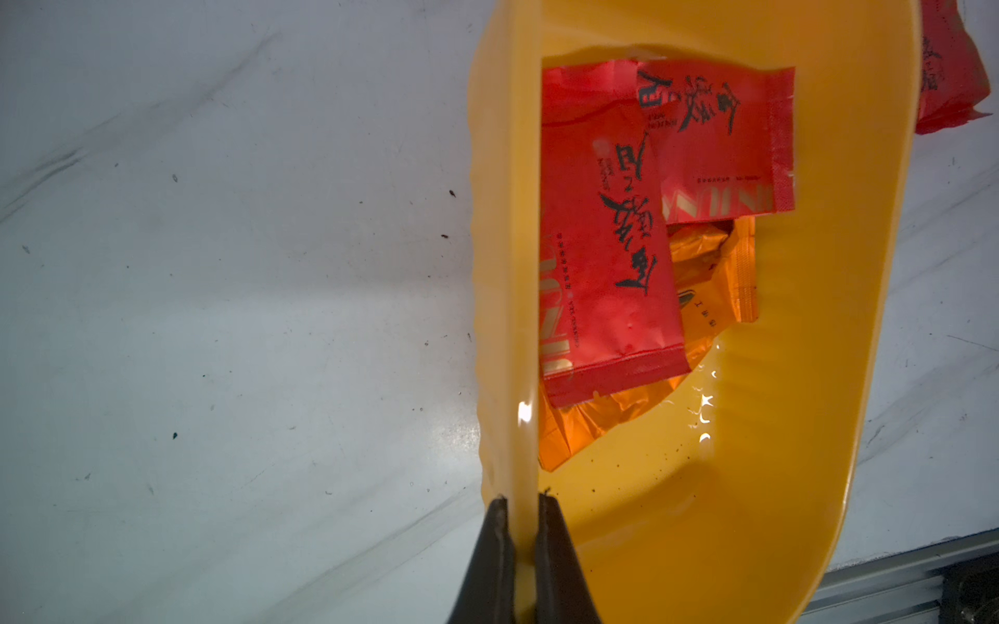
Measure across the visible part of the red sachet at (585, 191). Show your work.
Physical size ≈ 12.9 cm
Opposite edges: (566, 67), (618, 391)
Size in the image = √((618 − 566)² + (391 − 67)²) = 328 px
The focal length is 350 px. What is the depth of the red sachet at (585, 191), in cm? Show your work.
Depth = focal length × physical size / size in the image = 350 × 12.9 / 328 = 13.8 cm
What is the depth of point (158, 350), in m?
0.172
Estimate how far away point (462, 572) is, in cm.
22.3
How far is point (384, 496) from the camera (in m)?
0.205
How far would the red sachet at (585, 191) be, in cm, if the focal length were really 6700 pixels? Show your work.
Depth = focal length × physical size / size in the image = 6700 × 12.9 / 328 = 263.5 cm
